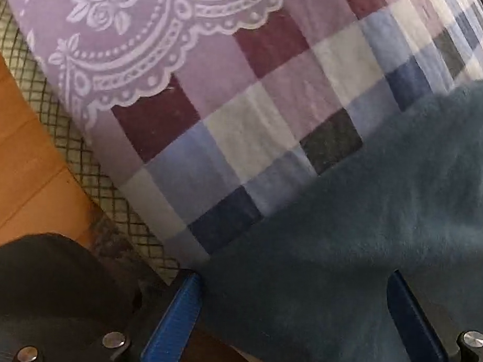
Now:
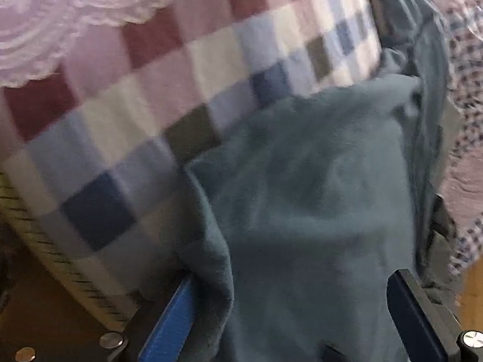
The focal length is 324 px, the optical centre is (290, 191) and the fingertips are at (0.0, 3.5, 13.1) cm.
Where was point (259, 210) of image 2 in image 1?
[414, 221]
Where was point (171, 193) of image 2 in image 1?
[317, 209]
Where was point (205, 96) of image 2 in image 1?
[342, 100]
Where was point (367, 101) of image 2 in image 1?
out of view
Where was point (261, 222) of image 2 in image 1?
[417, 235]
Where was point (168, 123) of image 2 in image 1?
[305, 132]
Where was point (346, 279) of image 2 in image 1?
out of view
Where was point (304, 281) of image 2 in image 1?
[461, 298]
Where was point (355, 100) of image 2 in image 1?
out of view
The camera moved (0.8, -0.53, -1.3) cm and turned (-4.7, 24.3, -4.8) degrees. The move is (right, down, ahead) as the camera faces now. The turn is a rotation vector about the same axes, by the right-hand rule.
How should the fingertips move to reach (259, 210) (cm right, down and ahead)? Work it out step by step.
In image 1: (414, 221)
Lens distortion: too large to triangulate
Depth ≈ 15.6 cm
Right of the camera = (x - centre x) · depth / focal length = (259 - 290) · 15.6 / 324 = -1.5 cm
Down from the camera = (y - centre y) · depth / focal length = (210 - 191) · 15.6 / 324 = 0.9 cm
From the fingertips = (right, down, depth) - fingertips = (-1.5, 0.9, 15.6) - (0.0, 3.5, 13.1) = (-1.5, -2.6, 2.5) cm
Would the fingertips close on that exact spot? no
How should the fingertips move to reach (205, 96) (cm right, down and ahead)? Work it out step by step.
In image 1: (342, 100)
Lens distortion: too large to triangulate
Depth ≈ 12.5 cm
Right of the camera ≈ -3.5 cm
Down from the camera ≈ -3.9 cm
From the fingertips = (right, down, depth) - fingertips = (-3.5, -3.9, 12.5) - (0.0, 3.5, 13.1) = (-3.5, -7.4, -0.6) cm
Would the fingertips close on that exact spot? no
